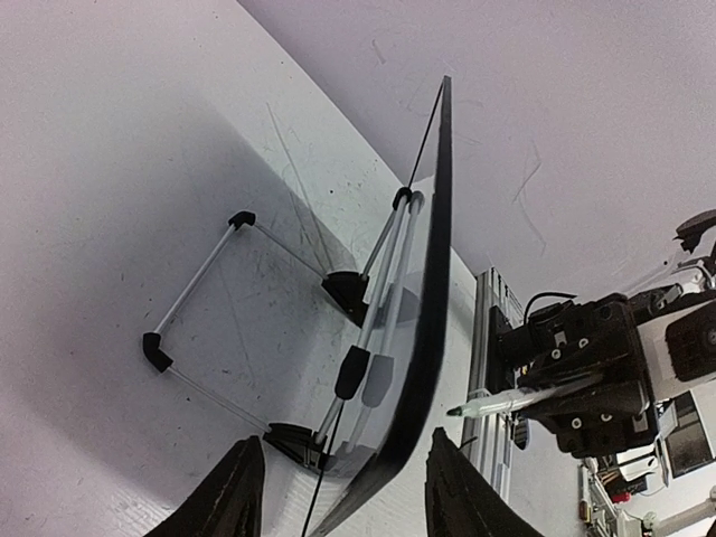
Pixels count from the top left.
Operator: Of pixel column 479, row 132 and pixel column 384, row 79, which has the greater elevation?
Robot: pixel column 479, row 132
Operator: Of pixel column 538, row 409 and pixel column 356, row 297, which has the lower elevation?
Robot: pixel column 356, row 297
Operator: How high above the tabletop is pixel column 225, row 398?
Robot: 0.0 cm
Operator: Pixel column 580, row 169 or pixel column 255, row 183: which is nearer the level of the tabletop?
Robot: pixel column 255, row 183
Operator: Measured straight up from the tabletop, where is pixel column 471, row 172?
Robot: 10.2 cm
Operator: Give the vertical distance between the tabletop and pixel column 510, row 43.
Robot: 28.8 cm
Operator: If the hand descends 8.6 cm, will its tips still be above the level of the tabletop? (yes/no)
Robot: yes
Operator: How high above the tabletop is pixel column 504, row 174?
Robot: 14.8 cm
